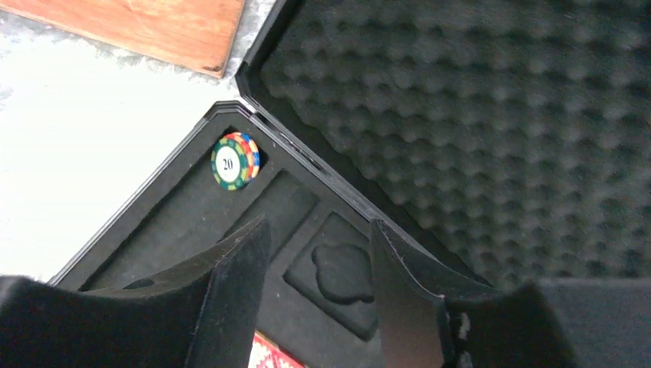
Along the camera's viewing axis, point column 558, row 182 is 0.226 m out.
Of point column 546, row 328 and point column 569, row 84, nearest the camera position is point column 546, row 328.
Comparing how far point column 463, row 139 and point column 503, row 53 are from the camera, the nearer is point column 503, row 53.
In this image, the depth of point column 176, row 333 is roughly 0.062 m.
